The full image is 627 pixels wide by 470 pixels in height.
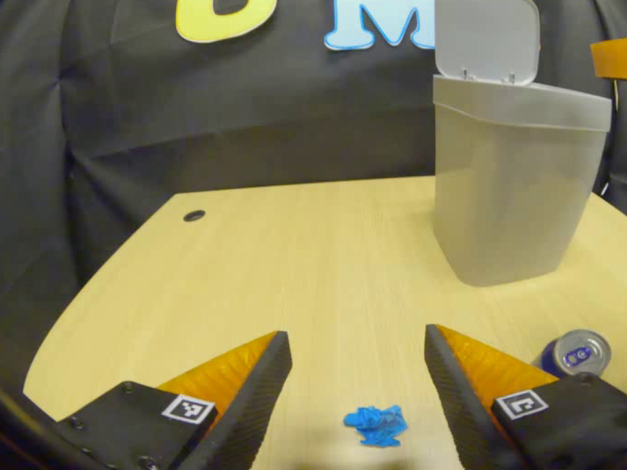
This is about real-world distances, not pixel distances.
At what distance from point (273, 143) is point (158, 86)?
0.466 meters

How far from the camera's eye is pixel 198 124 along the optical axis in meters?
0.815

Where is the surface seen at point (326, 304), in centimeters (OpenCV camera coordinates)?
(1.7, 11.9, 42.8)

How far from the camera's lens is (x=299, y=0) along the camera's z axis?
57.7 centimetres

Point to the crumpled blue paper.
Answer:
[375, 424]

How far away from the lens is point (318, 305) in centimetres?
42.9

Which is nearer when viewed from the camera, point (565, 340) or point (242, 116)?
point (565, 340)

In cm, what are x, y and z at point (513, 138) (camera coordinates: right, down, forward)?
(22.4, -12.1, 25.5)

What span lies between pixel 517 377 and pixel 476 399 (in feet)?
0.075

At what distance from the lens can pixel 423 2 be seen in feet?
1.770

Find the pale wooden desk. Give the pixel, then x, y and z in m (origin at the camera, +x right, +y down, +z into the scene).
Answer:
[318,254], at (0.008, 0.041, 0.550)

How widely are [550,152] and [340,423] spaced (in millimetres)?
432

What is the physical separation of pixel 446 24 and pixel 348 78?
0.403m

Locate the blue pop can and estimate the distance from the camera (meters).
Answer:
(575, 352), 0.162 meters

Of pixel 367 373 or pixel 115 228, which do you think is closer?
pixel 367 373

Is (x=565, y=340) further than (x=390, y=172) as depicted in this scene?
No

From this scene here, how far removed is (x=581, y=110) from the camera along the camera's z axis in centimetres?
20.8

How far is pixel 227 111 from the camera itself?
31.05 inches

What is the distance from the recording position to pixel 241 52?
2.233ft

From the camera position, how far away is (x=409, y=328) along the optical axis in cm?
36.3
